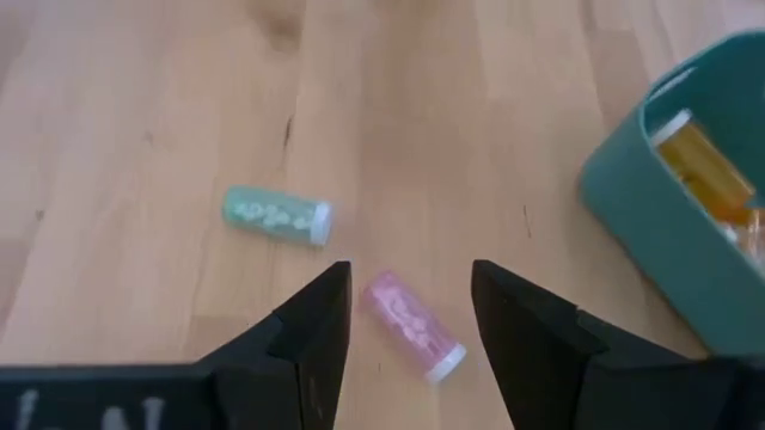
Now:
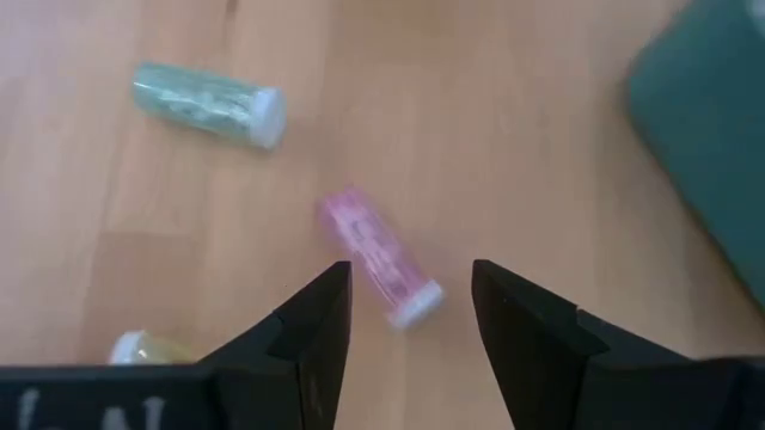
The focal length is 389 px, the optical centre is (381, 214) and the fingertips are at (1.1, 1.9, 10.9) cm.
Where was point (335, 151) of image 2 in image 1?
[372, 245]
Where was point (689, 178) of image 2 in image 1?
[639, 252]
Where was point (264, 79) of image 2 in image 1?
[314, 193]
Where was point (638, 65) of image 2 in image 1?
[588, 168]
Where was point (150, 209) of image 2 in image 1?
[230, 296]
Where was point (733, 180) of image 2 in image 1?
[668, 254]
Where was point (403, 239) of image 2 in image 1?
[431, 310]
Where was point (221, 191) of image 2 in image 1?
[284, 280]
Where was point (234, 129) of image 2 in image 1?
[293, 232]
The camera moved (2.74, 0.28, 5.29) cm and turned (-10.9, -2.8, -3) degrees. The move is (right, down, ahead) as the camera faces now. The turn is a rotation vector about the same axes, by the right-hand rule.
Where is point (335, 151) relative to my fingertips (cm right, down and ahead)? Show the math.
Same point in image 1: (372, 245)
Lens distortion: small
With the camera's turn undone = (372, 245) rotated by (10.9, 2.8, 3) degrees = (391, 171)
Shift in x = 391 - 335 = 56 px
Pixels from centre = 391 - 381 = 10 px
Depth = (focal length · move right - pixels from centre · move ahead) / shift = (389 · 2.74 - 10 · 5.29) / 56 = (1065.86 - 52.9) / 56 = 1012.96 / 56 = 18.1 cm
Right of the camera = (x - centre x) · depth / focal length = (335 - 381) · 18.1 / 389 = -2.1 cm
Down from the camera = (y - centre y) · depth / focal length = (151 - 214) · 18.1 / 389 = -2.9 cm
From the fingertips = (right, down, depth) - fingertips = (-2.1, -2.9, 18.1) - (1.1, 1.9, 10.9) = (-3.2, -4.8, 7.2) cm
Between the fingers? no
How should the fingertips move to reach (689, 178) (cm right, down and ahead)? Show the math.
Same point in image 1: (639, 252)
Lens distortion: small
With the camera's turn undone = (639, 252) rotated by (10.9, 2.8, 3) degrees = (666, 192)
Shift in x = 666 - 689 = -23 px
Pixels from centre = 666 - 381 = 285 px
Depth = (focal length · move right - pixels from centre · move ahead) / shift = (389 · 2.74 - 285 · 5.29) / (-23) = (1065.86 - 1507.65) / (-23) = -441.79 / (-23) = 19.2 cm
Right of the camera ≈ 15.4 cm
Down from the camera ≈ -1.8 cm
From the fingertips = (right, down, depth) - fingertips = (15.4, -1.8, 19.2) - (1.1, 1.9, 10.9) = (14.3, -3.7, 8.3) cm
Between the fingers? no
